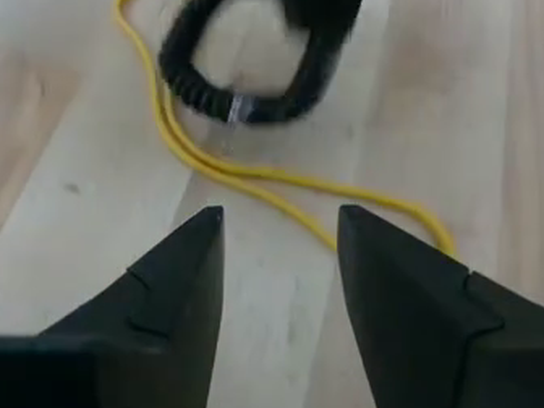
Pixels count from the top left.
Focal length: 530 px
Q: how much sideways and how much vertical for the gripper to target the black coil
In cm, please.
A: left by 0.8 cm / up by 1.1 cm
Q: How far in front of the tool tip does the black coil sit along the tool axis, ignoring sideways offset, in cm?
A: approx. 4.6 cm
